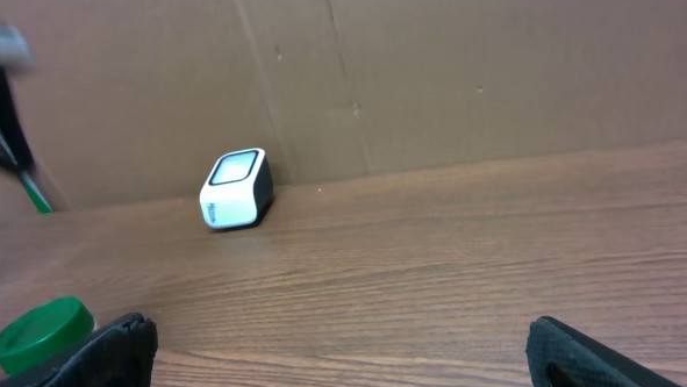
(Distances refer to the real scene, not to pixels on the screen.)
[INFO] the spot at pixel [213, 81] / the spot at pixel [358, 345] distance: 52.4 centimeters
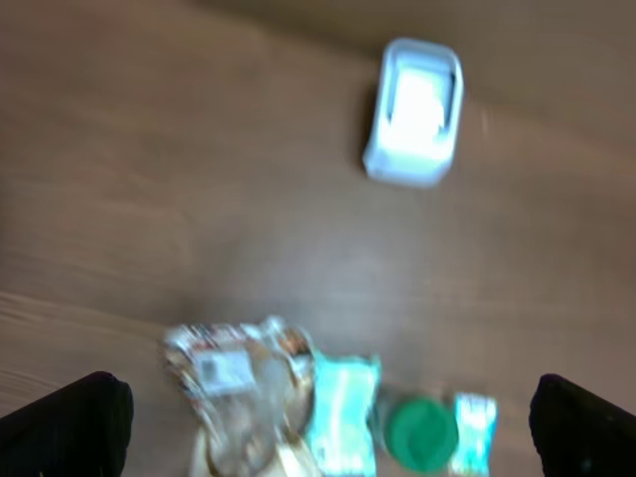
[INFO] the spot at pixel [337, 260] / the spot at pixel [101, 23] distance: 39.1 centimeters
